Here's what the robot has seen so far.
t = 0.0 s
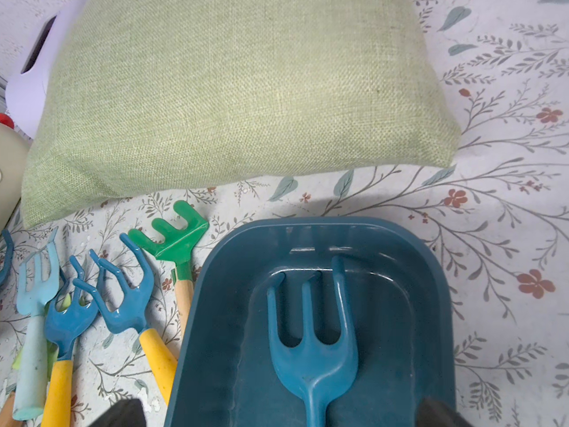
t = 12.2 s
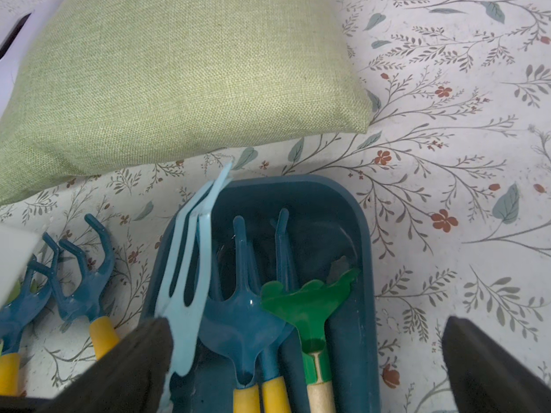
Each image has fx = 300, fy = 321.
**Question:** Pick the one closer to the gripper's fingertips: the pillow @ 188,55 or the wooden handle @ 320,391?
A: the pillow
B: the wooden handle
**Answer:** B

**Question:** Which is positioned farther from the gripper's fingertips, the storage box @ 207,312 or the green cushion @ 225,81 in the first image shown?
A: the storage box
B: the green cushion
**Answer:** B

